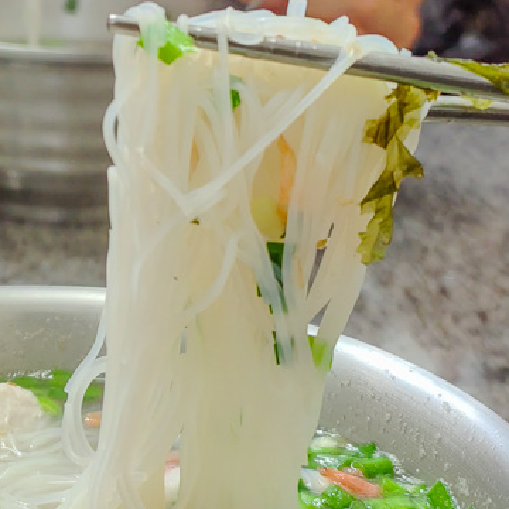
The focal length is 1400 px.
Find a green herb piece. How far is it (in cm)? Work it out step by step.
Location: (392, 168)
Opposite edges: (368, 263), (407, 85)
Size in pixels = √((407 − 368)² + (263 − 85)²) = 182 px
True size ≈ 4.8 cm
Distance from the camera = focal length × true size ÷ size in pixels = 1400 × 4.8 ÷ 182 = 36.9 cm
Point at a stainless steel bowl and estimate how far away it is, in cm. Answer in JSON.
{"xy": [14, 84], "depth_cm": 62.2}
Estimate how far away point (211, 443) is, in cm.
39.8
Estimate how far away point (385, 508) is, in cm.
42.5
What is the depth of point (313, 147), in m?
0.368
